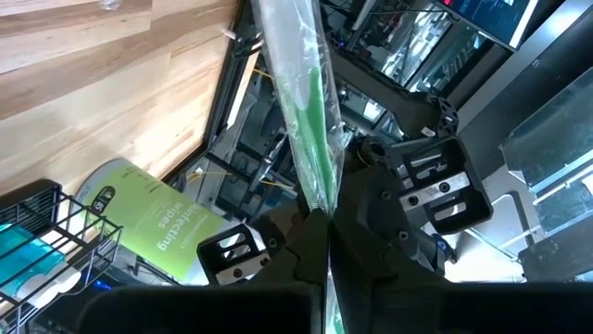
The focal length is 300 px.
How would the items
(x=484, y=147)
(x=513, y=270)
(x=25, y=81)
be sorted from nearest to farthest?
(x=25, y=81)
(x=513, y=270)
(x=484, y=147)

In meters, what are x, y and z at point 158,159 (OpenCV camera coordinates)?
(-0.279, -0.017, 0.578)

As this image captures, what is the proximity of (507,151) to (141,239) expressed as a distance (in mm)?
3574

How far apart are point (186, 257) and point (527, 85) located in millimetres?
3685

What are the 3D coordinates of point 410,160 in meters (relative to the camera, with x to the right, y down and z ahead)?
(0.071, -0.005, 0.197)

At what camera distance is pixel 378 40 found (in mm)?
3997

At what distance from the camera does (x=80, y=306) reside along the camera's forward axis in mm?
2199

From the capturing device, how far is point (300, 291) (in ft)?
0.112

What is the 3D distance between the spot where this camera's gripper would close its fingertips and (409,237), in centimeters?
9.1

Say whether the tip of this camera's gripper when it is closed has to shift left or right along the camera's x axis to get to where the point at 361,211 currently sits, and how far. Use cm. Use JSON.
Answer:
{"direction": "right", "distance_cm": 2.2}

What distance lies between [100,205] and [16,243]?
0.112m

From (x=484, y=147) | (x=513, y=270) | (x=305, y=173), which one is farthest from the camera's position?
(x=484, y=147)

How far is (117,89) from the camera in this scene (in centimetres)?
36.2

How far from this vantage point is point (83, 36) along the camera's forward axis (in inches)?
10.97

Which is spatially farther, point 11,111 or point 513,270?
point 513,270

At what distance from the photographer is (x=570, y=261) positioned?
2009 millimetres

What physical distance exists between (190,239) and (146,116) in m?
0.201

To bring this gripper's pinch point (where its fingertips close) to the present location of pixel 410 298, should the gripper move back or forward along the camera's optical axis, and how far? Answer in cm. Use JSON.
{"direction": "back", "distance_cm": 6.5}

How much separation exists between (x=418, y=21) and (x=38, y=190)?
164.67 inches

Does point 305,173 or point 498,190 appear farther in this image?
point 498,190

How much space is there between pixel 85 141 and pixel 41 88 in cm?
10.5

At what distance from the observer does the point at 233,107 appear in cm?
81.4

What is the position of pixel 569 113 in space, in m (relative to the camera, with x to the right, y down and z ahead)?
(2.290, -0.464, 2.551)

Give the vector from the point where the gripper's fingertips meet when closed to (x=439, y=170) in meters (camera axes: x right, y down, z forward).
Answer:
(0.080, -0.017, 0.088)

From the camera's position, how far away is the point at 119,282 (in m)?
2.624

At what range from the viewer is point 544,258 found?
219.6 centimetres

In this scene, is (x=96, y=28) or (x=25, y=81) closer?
(x=25, y=81)
